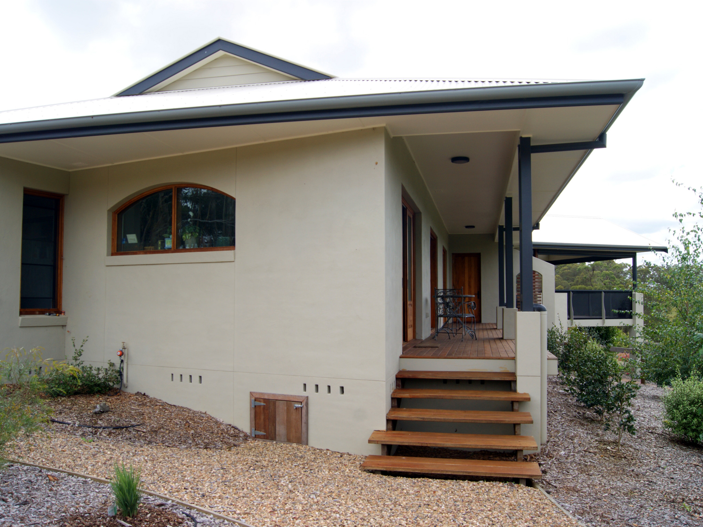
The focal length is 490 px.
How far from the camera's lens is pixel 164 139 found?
5.69 meters

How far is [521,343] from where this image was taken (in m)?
5.25

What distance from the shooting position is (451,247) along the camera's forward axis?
15411 millimetres

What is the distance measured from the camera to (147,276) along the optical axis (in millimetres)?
6305

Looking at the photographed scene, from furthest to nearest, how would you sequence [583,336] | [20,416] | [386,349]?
[583,336]
[386,349]
[20,416]

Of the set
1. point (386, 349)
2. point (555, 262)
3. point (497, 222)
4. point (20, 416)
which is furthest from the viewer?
point (555, 262)

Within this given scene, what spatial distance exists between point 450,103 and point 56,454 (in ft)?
15.5

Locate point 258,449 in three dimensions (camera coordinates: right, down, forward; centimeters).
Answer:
(-97, 193, 508)

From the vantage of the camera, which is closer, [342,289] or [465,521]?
[465,521]

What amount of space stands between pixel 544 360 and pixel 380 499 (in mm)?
2493

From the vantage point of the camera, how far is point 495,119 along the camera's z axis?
5.12 meters

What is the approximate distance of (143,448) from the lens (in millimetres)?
4618

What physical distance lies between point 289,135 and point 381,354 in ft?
8.70

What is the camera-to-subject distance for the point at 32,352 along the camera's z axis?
5.32 m

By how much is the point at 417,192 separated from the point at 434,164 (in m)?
0.58

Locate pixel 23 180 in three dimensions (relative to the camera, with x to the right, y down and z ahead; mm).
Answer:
(-4379, -1107, 6457)

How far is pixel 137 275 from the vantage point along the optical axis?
637 centimetres

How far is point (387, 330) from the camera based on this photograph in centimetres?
516

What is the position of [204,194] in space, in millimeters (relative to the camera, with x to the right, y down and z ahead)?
(-1874, -876, 6198)

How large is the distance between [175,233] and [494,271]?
11160 millimetres

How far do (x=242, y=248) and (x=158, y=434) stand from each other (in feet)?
7.26

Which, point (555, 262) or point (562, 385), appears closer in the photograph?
point (562, 385)
